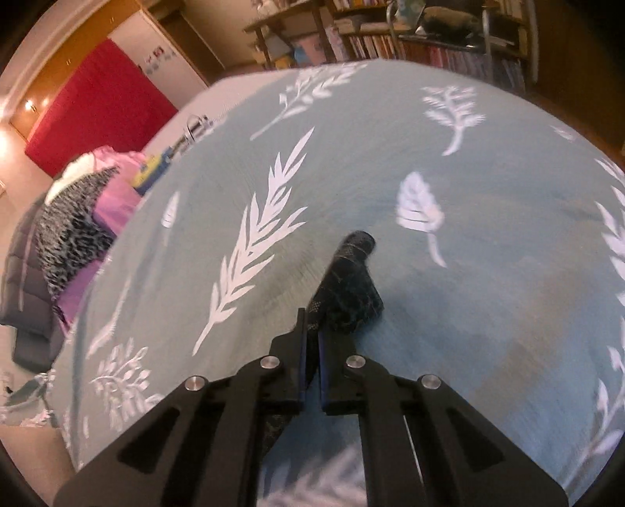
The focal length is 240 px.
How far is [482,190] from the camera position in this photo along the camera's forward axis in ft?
0.57

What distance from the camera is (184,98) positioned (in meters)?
2.31

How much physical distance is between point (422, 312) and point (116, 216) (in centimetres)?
93.9

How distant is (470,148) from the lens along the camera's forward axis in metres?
0.19

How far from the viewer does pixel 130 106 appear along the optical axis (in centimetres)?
171.7

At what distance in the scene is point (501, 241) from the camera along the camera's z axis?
15.0 centimetres

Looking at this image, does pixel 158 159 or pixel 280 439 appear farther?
pixel 158 159

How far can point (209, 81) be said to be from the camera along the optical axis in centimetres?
258.5

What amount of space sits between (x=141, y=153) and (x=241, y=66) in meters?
2.80

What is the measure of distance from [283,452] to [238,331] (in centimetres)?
12.6

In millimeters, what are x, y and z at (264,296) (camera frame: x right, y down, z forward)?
(-45, 39, 229)

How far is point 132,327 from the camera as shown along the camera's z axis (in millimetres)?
312

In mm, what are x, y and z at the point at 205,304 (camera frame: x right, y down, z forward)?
(-123, 56, 259)

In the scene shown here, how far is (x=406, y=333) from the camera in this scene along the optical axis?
0.16 metres

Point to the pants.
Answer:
(352,284)

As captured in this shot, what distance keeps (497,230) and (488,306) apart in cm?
6.5

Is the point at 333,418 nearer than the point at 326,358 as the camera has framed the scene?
No

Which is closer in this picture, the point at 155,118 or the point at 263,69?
the point at 155,118
